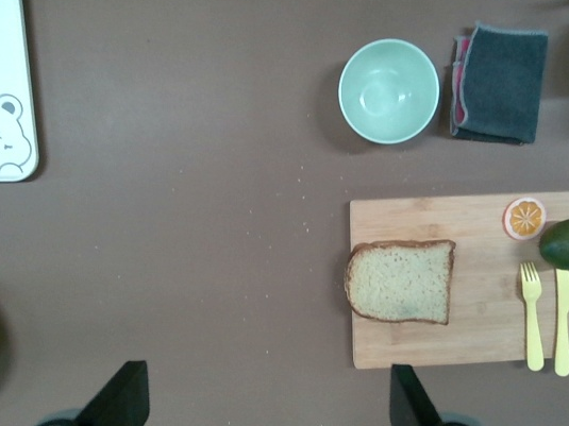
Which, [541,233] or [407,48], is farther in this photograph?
[541,233]

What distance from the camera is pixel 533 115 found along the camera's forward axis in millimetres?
517

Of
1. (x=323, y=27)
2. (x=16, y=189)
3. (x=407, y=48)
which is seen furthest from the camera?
(x=16, y=189)

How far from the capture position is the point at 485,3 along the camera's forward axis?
0.521 metres

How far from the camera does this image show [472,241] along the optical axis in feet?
1.785

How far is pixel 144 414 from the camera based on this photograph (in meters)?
0.145

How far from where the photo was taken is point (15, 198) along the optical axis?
1.851 ft

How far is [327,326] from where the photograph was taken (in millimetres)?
579

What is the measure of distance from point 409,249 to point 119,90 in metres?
0.430

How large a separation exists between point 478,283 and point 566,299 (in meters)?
0.126

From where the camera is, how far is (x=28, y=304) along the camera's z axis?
58.3cm

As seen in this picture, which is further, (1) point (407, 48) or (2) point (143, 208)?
(2) point (143, 208)

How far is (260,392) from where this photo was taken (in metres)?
0.592

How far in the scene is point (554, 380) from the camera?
58.0 cm

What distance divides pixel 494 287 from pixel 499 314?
0.136 feet

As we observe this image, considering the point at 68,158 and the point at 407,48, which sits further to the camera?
the point at 68,158

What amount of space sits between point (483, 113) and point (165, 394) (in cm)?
58.1

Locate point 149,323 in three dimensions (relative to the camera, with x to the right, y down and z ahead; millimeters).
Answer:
(-190, 156, 583)

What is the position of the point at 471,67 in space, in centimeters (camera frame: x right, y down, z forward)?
(23.5, -18.3, 51.0)

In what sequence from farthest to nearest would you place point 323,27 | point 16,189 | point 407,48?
point 16,189, point 323,27, point 407,48

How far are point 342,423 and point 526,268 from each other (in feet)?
1.128

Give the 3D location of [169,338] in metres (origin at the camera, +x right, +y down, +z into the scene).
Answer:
(-0.163, 0.178, 0.585)

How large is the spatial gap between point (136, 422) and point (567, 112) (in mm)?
618
